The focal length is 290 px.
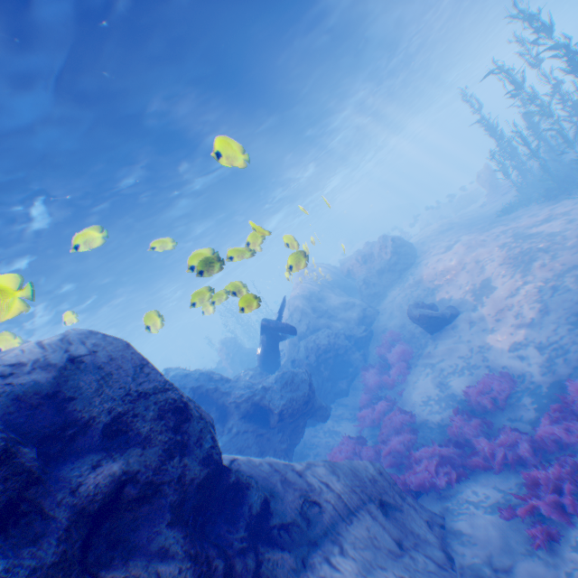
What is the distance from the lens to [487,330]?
11062mm

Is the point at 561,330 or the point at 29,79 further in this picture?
the point at 561,330

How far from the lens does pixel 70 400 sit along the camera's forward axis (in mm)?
3953

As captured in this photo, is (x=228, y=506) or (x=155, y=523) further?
(x=228, y=506)

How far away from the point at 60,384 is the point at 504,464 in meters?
9.97

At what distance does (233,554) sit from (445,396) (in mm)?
9325

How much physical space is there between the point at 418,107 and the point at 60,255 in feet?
134

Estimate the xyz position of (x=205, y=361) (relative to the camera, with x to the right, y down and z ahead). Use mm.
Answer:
(-18030, 15691, 62375)

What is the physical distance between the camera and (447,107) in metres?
49.2

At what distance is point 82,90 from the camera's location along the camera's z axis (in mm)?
8273

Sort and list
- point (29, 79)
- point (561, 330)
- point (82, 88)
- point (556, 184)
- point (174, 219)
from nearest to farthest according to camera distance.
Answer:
point (29, 79)
point (82, 88)
point (561, 330)
point (556, 184)
point (174, 219)

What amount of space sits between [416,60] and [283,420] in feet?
90.2

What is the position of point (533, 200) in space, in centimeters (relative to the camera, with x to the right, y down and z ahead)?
(1442, -520, 1706)

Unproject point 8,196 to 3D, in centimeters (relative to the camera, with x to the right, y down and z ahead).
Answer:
(-935, -309, 963)

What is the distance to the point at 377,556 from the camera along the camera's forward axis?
5148 mm

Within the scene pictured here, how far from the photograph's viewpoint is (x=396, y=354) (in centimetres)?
1434

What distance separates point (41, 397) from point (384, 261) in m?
19.3

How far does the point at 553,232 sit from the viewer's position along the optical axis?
37.9 feet

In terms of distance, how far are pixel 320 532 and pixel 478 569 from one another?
9.17 ft

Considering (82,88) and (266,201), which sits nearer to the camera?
(82,88)

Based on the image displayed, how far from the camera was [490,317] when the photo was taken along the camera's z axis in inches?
443

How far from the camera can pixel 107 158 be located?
1098cm

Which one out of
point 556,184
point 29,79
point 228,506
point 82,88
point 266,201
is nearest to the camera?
point 228,506
